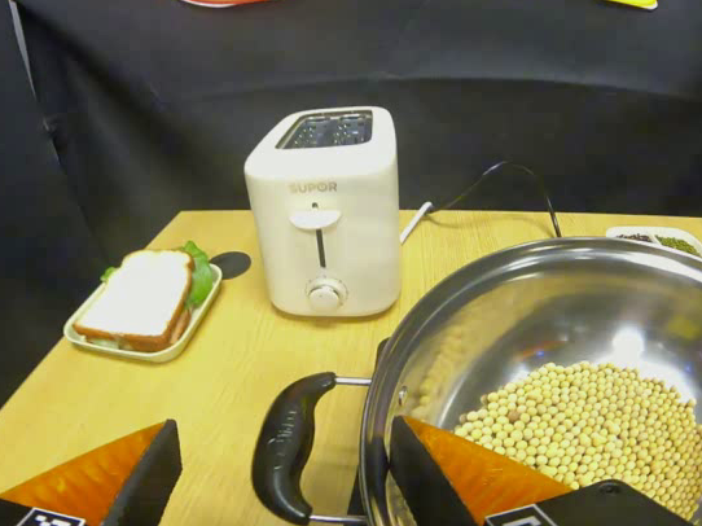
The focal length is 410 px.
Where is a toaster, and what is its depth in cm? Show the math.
Location: (321, 167)
Endpoints: (254, 216), (398, 209)
Size in pixels = sqrt((398 - 254)^2 + (216 - 209)^2) = 144 px
True size ≈ 10.7 cm
Distance from the camera = focal length * true size / size in pixels = 410 * 10.7 / 144 = 30.5 cm
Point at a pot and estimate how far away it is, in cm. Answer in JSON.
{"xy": [569, 301], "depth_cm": 20.9}
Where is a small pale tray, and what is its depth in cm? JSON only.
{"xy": [73, 336], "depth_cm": 34.3}
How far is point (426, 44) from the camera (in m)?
0.47
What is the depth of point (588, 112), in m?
0.46
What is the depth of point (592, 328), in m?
0.21
